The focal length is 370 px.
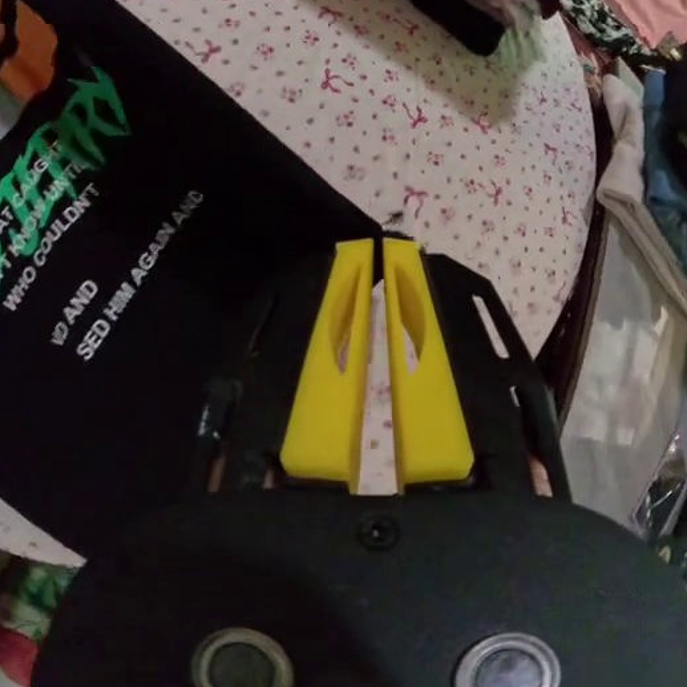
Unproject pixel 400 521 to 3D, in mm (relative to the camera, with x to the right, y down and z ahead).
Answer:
(8, 27, 54)

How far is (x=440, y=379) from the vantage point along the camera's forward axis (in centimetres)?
7.8

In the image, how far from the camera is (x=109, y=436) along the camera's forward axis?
22.0cm

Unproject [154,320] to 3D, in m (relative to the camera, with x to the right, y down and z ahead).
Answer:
(-0.124, -0.010, 0.230)

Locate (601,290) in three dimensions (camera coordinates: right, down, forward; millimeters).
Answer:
(288, -45, 352)

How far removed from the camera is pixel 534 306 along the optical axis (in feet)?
1.135

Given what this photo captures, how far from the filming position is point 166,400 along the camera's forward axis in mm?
231

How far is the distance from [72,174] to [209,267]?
0.123 meters

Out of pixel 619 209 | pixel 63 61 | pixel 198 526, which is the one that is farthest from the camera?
pixel 619 209

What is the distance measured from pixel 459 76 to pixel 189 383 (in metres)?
0.396

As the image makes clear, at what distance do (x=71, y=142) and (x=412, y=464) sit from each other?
29.5 centimetres

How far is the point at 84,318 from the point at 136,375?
5.1 centimetres

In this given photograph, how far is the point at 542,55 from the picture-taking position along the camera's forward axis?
0.374 meters

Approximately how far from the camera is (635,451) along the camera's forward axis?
0.380 m

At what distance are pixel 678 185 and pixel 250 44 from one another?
19.16 inches

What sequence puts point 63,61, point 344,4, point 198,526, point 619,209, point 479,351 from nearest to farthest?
point 198,526 → point 479,351 → point 63,61 → point 344,4 → point 619,209

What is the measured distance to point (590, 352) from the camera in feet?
1.129

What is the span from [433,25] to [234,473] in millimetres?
468

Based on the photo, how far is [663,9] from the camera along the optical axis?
0.596m

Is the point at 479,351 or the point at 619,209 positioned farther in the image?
the point at 619,209

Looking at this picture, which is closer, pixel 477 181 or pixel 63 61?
pixel 63 61

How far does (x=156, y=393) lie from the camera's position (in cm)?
22.9
